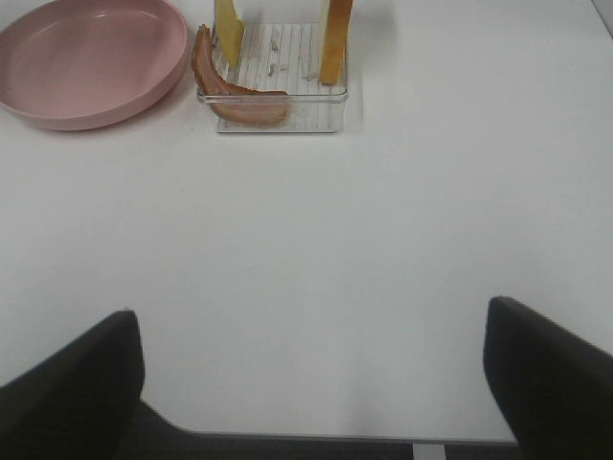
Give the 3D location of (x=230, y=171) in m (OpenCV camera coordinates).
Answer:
(-0.066, -0.036, 0.412)

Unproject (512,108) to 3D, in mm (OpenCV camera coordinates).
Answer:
(188, -95, 440)

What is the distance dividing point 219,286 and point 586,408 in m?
0.292

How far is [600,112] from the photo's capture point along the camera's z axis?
0.432m

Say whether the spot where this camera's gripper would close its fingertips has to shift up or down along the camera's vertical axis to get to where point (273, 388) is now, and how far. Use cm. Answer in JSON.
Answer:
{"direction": "down", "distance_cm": 8.2}

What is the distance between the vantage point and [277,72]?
49.9cm

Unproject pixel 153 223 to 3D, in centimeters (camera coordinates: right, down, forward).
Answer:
(-12.2, 0.9, 38.4)

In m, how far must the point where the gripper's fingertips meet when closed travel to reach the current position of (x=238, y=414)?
0.210

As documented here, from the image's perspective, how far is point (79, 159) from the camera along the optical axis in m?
0.426

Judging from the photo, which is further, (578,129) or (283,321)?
(578,129)

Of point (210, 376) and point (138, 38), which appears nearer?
point (210, 376)

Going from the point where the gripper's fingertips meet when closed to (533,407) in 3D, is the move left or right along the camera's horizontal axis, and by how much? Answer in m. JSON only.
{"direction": "right", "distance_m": 0.046}

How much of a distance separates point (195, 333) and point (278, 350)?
2.31 inches

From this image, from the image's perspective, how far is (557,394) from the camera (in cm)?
9.1

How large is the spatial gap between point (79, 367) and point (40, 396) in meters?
0.010

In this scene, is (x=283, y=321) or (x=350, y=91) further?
(x=350, y=91)

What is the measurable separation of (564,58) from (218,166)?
35.1 centimetres

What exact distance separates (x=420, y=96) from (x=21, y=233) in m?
0.364

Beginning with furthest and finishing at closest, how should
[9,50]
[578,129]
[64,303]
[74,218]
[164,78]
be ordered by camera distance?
[9,50], [164,78], [578,129], [74,218], [64,303]

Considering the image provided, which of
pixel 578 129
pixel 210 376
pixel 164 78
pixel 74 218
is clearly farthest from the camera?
pixel 164 78

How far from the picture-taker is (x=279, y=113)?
1.377 feet

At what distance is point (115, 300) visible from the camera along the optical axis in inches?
13.71

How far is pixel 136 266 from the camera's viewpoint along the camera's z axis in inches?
14.29

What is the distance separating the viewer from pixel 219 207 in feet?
1.281

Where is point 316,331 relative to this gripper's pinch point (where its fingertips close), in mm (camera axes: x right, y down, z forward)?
(6, 50, 209)

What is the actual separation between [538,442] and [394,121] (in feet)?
1.197

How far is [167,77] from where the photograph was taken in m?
0.457
